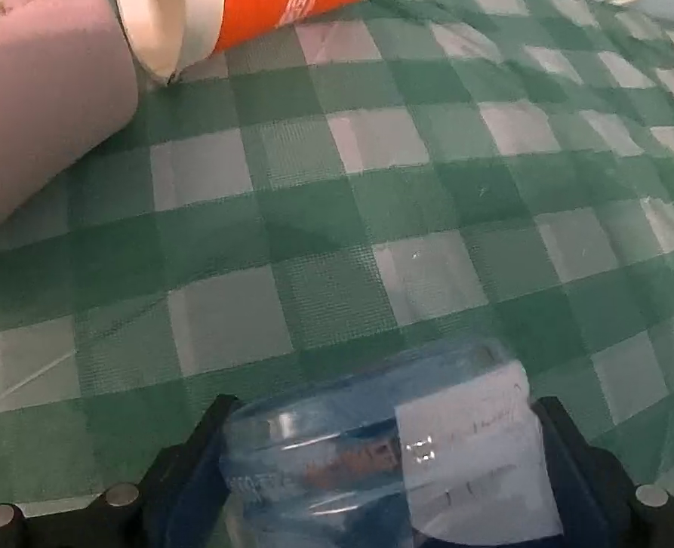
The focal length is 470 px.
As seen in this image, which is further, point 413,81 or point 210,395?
point 413,81

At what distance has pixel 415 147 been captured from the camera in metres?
0.18

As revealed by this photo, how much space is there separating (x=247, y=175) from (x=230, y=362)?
0.07 m

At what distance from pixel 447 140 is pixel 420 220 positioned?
1.69 inches

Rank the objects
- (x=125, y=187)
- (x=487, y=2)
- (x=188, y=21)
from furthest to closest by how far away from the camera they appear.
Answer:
1. (x=487, y=2)
2. (x=125, y=187)
3. (x=188, y=21)

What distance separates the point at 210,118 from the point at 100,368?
103 mm

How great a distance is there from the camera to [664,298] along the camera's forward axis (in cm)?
17.4

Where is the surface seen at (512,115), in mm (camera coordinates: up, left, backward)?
(76, -82, -199)

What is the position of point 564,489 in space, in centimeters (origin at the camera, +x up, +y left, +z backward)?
(-4.3, -4.4, -7.6)

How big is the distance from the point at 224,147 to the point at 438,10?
0.15 m

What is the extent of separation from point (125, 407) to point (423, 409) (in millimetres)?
97

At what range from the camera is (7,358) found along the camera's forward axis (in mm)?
128

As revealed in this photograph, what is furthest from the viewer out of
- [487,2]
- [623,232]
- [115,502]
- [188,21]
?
[487,2]

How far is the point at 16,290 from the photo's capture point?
13.7 centimetres

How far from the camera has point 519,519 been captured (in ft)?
0.24

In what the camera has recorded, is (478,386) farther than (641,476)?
No

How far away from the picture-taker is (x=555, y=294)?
0.17 meters

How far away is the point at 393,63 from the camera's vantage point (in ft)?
0.65

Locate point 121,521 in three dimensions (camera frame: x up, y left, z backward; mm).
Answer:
(-43, 40, -68)

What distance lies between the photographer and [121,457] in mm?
124

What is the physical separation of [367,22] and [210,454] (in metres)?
0.21

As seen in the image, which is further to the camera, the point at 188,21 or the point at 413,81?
the point at 413,81

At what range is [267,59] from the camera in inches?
7.47
